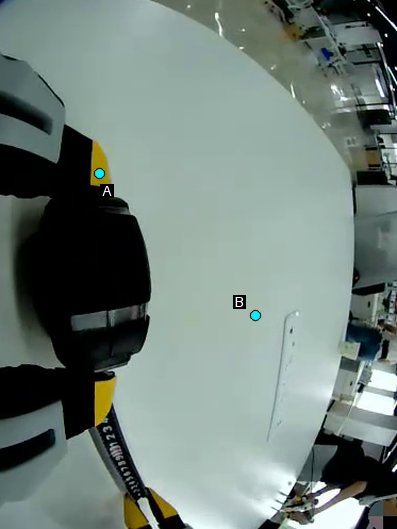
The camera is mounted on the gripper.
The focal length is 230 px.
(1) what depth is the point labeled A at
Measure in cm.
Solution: about 9.1 cm
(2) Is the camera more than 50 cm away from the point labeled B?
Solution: nope
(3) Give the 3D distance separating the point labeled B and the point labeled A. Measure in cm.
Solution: about 25.8 cm
